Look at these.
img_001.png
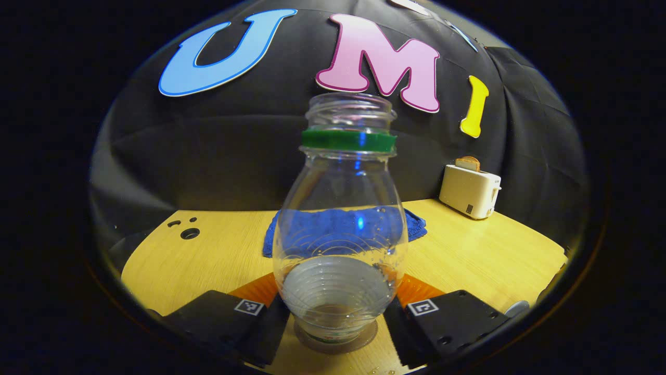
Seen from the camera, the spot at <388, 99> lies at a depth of 332 millimetres.
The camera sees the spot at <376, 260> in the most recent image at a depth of 66 millimetres.
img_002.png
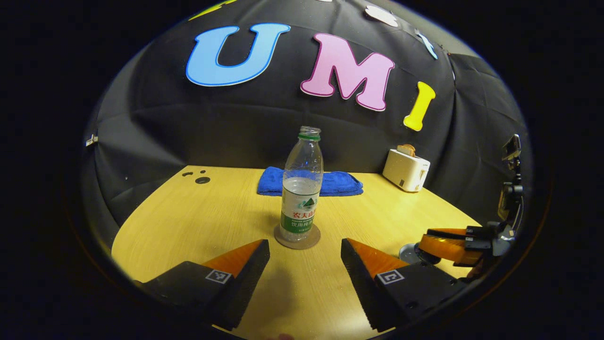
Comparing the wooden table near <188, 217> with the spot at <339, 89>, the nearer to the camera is the wooden table near <188, 217>.
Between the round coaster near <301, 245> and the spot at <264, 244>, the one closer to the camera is the spot at <264, 244>.
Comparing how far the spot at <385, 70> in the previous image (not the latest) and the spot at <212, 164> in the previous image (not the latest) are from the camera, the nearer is the spot at <385, 70> in the previous image (not the latest).
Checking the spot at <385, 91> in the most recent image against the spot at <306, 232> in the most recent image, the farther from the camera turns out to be the spot at <385, 91> in the most recent image.
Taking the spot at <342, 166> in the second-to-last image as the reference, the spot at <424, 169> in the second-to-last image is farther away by 418 millimetres.
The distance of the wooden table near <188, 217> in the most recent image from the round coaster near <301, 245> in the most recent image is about 278 millimetres.
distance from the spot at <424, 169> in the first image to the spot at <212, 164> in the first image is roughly 618 millimetres
